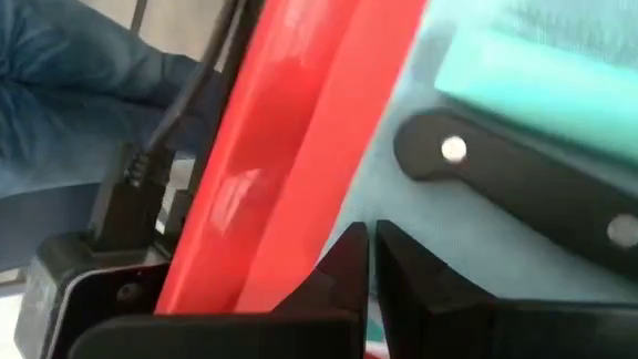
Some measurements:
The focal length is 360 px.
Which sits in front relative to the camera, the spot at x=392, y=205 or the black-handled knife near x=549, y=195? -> The black-handled knife near x=549, y=195.
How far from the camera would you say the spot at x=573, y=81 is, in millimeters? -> 78mm.
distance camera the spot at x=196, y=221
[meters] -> 0.126m.
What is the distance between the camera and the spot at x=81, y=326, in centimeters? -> 12.8cm.
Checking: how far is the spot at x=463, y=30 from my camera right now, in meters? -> 0.098m.
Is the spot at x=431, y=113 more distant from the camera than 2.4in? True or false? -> True.
